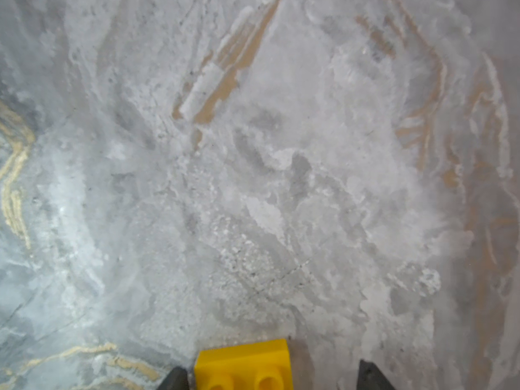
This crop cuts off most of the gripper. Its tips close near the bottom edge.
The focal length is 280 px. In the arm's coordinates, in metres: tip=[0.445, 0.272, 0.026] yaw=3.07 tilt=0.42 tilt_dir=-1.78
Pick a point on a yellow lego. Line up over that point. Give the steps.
Yellow lego: pixel (244, 386)
Where the gripper would land: (265, 380)
Gap right in the image ≈ -0.007 m
Gap up in the image ≈ -0.001 m
Image right, in the arm's axes = (cos(yaw), sin(yaw)) = (cos(3.07), sin(3.07)) = (-0.997, 0.072)
Image up, in the arm's axes = (-sin(yaw), cos(yaw)) = (-0.072, -0.997)
Move = gap right × image right + gap up × image up = -0.007 × (-0.997, 0.072) + (-0.001) × (-0.072, -0.997) = (0.007, 0.000) m
New position = tip + move = (0.445, 0.272) + (0.007, 0.000) = (0.452, 0.272) m
Distance to move = √(0.007² + 0.000²) = 0.007 m
Already lined up (within 0.02 m)? 0.007 < 0.02, so yes
